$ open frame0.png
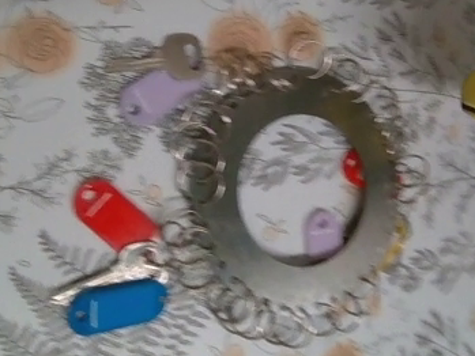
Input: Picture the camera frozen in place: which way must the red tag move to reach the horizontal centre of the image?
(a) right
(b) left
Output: (a) right
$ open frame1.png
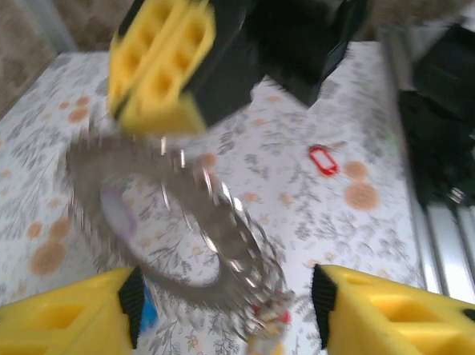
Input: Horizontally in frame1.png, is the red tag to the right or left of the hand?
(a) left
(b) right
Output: (b) right
